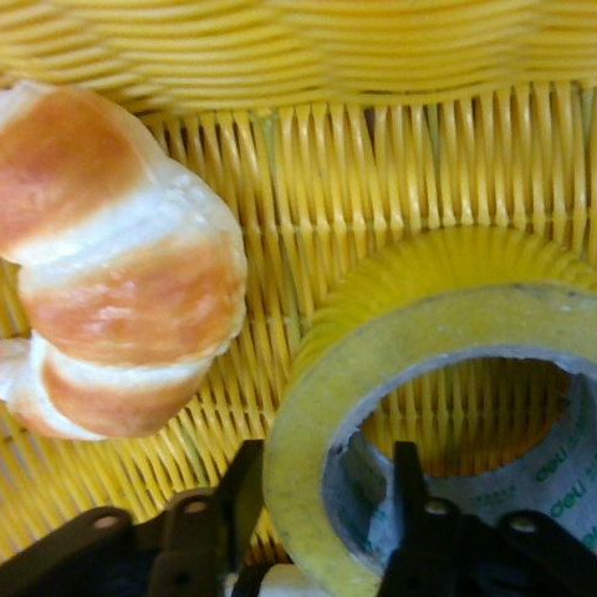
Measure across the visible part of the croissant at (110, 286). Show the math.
Physical size ~ 9.0 cm
Opposite edges: (73, 89), (140, 437)
Apparent size = sqrt((140 - 73)**2 + (437 - 89)**2) = 354 px
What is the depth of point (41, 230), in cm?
10.2
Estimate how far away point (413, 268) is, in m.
0.121
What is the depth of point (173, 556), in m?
0.093
